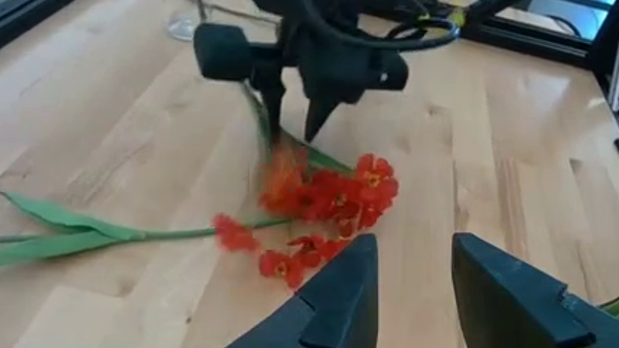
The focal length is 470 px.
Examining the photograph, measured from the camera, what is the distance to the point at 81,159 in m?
0.430

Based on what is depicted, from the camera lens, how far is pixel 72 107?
480mm

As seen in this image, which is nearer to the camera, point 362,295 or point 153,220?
point 362,295

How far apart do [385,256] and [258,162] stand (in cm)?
15.2

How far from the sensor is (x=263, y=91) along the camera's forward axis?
411 millimetres

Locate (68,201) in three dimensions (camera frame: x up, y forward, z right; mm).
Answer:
(-22, 396, -189)

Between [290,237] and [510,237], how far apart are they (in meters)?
0.203

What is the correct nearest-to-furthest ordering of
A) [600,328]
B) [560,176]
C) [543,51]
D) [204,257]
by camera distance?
1. [600,328]
2. [204,257]
3. [560,176]
4. [543,51]

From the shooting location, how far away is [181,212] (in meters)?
0.399

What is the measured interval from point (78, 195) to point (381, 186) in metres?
0.247

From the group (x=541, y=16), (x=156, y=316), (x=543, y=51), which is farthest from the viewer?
(x=541, y=16)

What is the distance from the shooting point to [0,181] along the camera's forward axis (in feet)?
1.324

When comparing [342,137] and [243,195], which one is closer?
[243,195]

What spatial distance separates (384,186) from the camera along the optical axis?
1.302 feet

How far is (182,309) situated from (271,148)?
0.572 feet

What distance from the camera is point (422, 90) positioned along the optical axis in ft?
1.911

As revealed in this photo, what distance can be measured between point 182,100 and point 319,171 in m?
0.184

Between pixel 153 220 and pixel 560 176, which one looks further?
pixel 560 176

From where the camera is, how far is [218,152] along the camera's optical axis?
45.7 centimetres

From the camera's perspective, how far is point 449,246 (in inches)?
15.80

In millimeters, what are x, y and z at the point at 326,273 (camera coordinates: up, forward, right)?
(-17, 82, 3)

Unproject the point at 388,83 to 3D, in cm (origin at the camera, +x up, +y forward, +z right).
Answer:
(8.4, 42.8, 7.4)

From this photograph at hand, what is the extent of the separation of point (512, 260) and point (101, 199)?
377 millimetres
